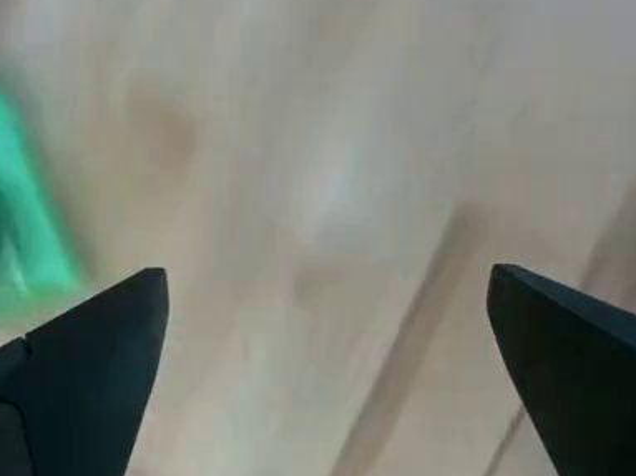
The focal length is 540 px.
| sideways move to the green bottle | Left 0.12 m. |
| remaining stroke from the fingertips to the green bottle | 0.09 m. |
